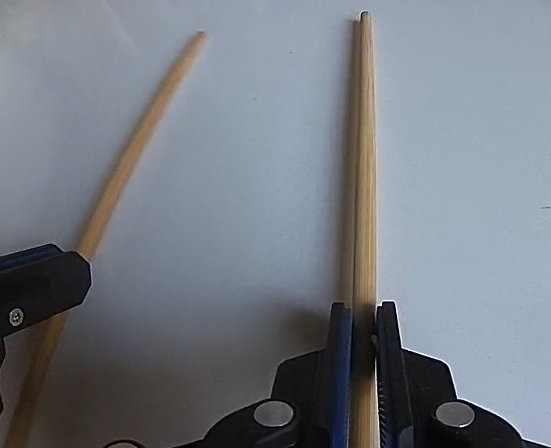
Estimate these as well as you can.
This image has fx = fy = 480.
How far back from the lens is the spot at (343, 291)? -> Approx. 5.5 in.
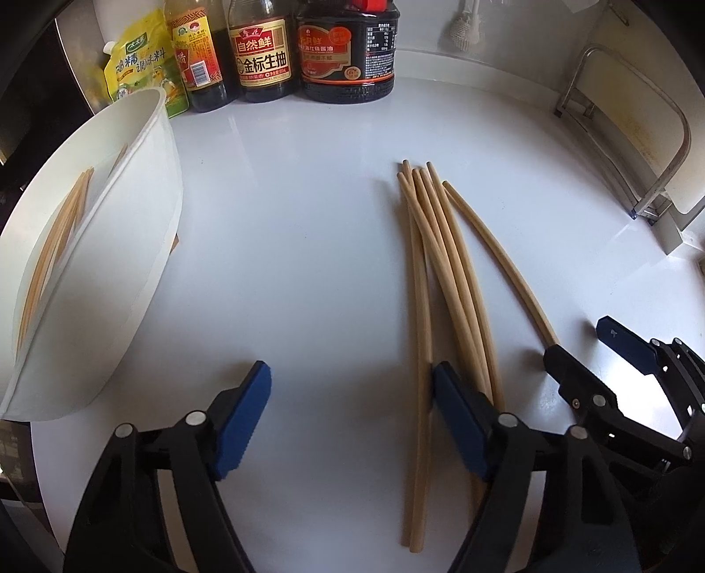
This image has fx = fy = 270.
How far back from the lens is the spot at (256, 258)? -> Approx. 5.8 in.
